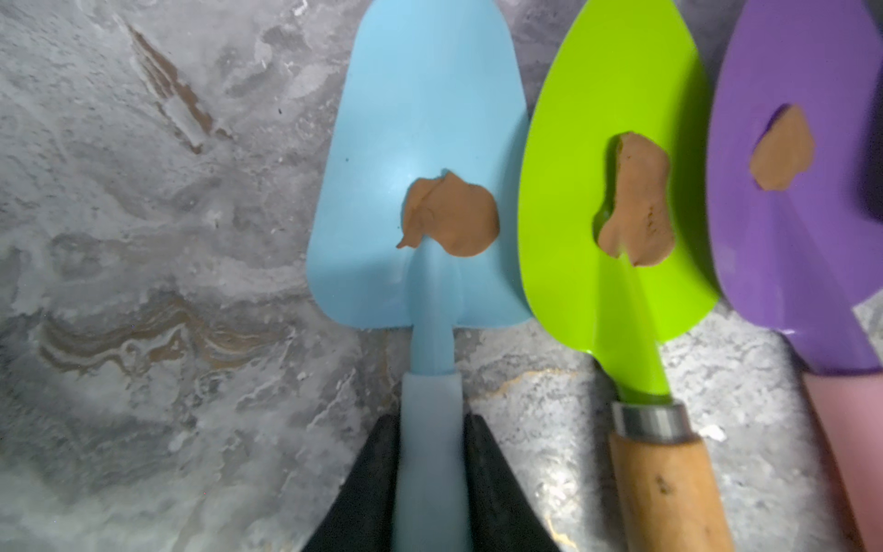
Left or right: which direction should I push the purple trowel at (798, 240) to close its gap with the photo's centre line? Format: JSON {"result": "left"}
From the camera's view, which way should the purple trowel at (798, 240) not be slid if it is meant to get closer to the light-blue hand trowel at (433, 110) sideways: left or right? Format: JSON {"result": "right"}
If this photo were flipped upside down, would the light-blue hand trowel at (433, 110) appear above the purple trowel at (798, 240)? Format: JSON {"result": "no"}
